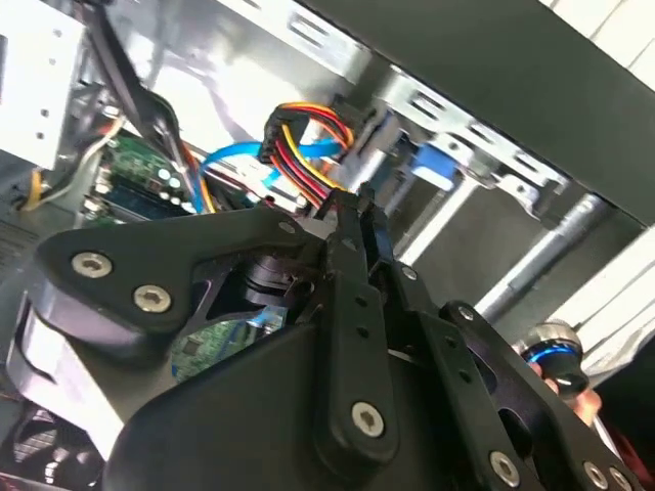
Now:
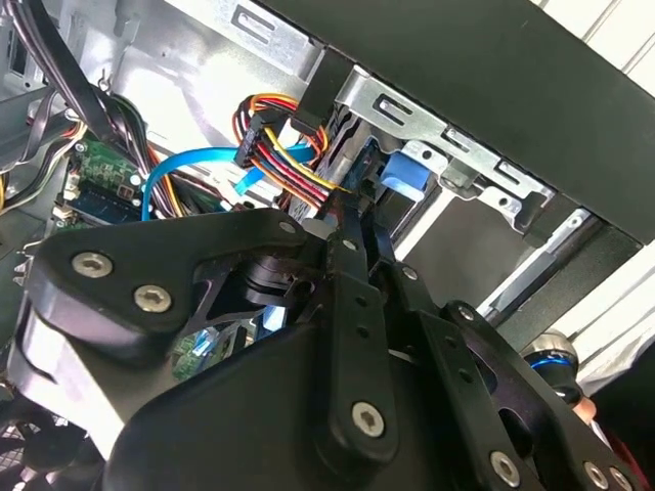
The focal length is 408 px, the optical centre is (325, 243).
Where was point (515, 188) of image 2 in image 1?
[533, 176]
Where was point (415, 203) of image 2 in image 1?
[441, 191]
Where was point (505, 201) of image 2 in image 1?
[522, 188]
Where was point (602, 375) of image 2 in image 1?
[603, 369]
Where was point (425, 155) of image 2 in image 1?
[451, 147]
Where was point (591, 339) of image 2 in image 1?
[593, 330]
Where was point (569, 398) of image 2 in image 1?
[575, 386]
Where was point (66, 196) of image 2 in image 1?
[98, 190]
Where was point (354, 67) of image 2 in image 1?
[394, 67]
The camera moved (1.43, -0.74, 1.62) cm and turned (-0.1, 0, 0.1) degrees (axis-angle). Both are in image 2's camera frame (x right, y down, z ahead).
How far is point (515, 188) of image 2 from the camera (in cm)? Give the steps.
Match in image 1: (533, 176)
Lens distortion: small
With the camera's turn undone = (533, 176) rotated by (0.1, 0, -0.1) degrees = (533, 175)
Disparity in x = 533 − 515 = 18 px
Pixels from centre = 533 − 325 = 208 px
Depth = (focal length × move right − pixels from centre × move ahead) ÷ disparity = (408 × 1.43 − 208 × 1.62) ÷ 18 = (583.44 − 336.96) ÷ 18 = 246.48 ÷ 18 = 13.7 cm
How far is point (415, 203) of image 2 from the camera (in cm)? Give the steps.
Match in image 1: (441, 191)
Lens distortion: small
With the camera's turn undone = (441, 191) rotated by (0.1, 0, -0.1) degrees = (441, 190)
Disparity in x = 441 − 415 = 26 px
Pixels from centre = 441 − 325 = 116 px
Depth = (focal length × move right − pixels from centre × move ahead) ÷ disparity = (408 × 1.43 − 116 × 1.62) ÷ 26 = (583.44 − 187.92) ÷ 26 = 395.52 ÷ 26 = 15.2 cm
